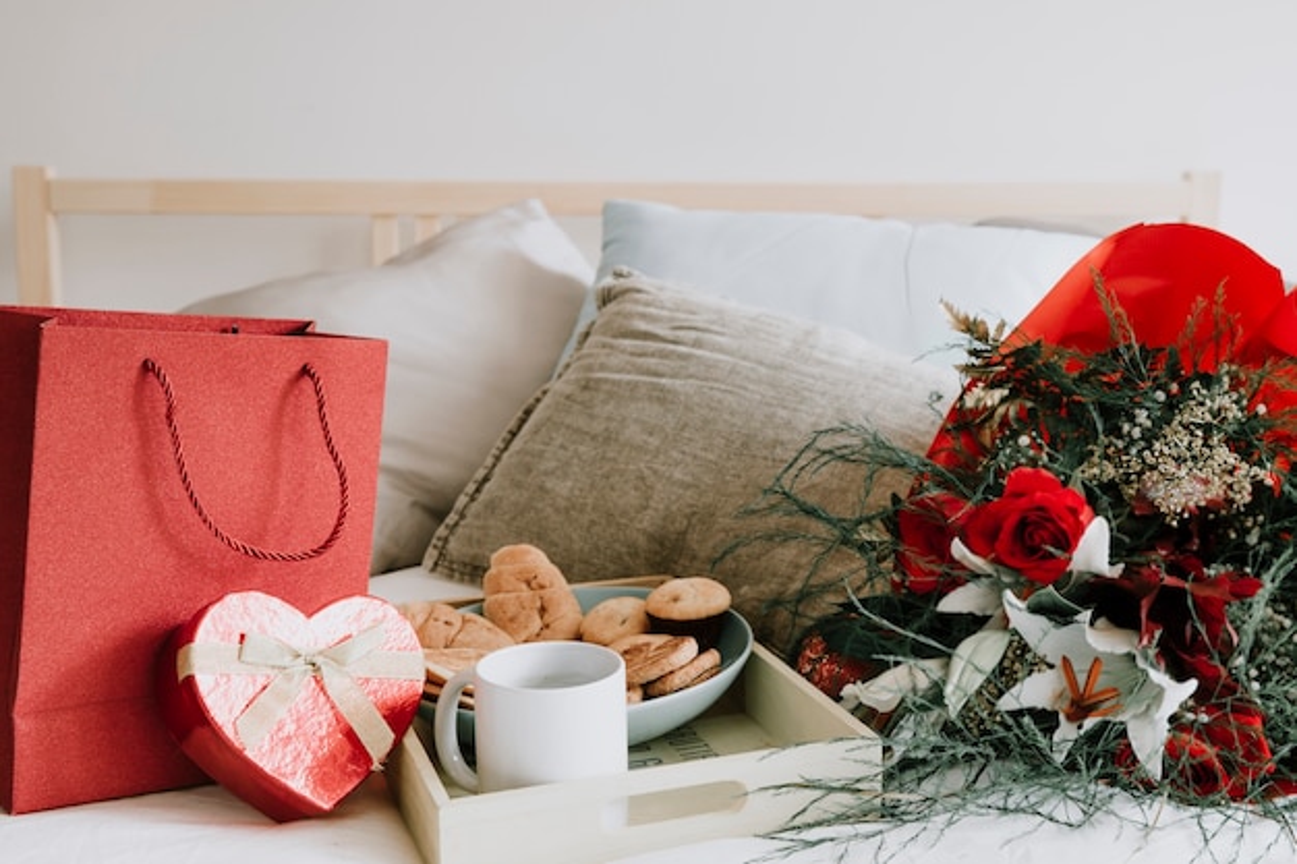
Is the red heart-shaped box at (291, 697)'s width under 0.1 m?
No

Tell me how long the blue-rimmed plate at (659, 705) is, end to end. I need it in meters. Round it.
Around 0.2 m

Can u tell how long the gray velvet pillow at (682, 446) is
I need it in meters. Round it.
Around 0.5 m

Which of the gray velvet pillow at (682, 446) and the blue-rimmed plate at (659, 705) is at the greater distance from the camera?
The gray velvet pillow

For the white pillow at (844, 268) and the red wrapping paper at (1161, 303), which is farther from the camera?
The white pillow

